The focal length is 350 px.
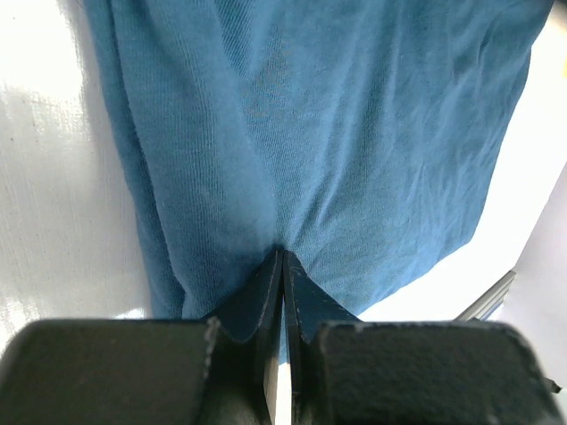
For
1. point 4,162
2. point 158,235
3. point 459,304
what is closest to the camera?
point 4,162

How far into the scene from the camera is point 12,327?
8.9 cm

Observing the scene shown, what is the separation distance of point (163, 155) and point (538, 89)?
1.187 ft

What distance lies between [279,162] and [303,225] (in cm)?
3.2

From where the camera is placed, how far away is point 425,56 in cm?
16.7

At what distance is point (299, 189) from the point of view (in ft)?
0.446

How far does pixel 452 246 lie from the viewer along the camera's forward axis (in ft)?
0.932

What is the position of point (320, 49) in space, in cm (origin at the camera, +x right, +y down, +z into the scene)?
(1.3, -5.6, 12.1)

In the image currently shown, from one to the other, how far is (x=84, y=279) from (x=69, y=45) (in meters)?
0.059

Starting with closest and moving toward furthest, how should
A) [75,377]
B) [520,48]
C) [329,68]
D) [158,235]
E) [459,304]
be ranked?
[75,377] → [158,235] → [329,68] → [520,48] → [459,304]

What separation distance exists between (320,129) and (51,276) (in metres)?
0.099

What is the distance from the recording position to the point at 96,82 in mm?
79

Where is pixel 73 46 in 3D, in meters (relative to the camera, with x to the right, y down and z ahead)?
(-0.044, -0.035, 0.074)

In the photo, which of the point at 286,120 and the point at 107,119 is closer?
the point at 107,119

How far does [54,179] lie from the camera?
0.271 ft

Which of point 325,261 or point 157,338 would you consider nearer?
point 157,338

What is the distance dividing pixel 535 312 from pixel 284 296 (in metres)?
0.812

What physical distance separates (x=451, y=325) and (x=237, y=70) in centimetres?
9.3

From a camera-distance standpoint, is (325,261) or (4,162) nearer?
(4,162)

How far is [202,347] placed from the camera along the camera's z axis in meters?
0.032

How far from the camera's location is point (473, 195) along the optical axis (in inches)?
10.95

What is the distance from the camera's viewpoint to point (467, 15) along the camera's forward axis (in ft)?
0.592

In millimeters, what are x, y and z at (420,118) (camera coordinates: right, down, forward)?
(71, -49, 182)
